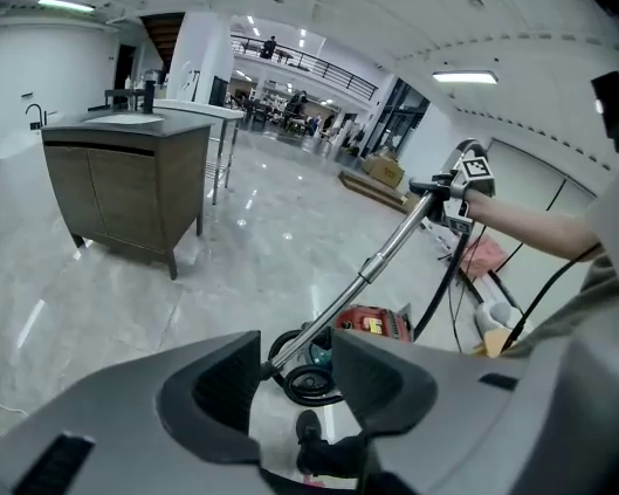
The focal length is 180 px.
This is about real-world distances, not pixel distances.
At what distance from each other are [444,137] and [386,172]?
1774 mm

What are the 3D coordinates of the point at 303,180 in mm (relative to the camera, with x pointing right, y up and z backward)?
(-87, 1118, -2856)

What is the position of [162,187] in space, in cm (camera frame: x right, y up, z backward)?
(-53.9, 22.4, -50.9)

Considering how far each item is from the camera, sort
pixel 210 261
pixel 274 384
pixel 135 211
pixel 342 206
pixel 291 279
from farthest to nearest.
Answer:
pixel 342 206 → pixel 291 279 → pixel 210 261 → pixel 274 384 → pixel 135 211

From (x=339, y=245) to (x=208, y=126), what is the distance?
1.481 m

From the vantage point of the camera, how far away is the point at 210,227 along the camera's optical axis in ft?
4.059

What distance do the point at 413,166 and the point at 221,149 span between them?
198.88 inches

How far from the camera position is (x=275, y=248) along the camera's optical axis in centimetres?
137.6

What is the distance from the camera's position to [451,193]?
33.0 cm

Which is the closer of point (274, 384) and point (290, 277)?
point (274, 384)

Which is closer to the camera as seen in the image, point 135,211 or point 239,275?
point 135,211

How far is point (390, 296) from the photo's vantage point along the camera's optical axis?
151.5 cm

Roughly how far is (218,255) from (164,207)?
0.566m

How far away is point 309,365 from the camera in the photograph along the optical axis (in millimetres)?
621

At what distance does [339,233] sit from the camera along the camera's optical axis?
6.512 ft

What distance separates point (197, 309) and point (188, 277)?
213mm

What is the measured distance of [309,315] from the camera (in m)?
1.051

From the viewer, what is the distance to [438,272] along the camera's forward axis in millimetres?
2432

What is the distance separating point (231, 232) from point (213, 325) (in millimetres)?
756

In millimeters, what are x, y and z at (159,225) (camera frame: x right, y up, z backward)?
(-628, 95, -596)

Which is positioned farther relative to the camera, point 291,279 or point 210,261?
point 291,279

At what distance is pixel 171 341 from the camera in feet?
2.019

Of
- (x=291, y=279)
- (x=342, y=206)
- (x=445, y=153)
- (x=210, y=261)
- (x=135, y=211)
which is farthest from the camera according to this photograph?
(x=445, y=153)
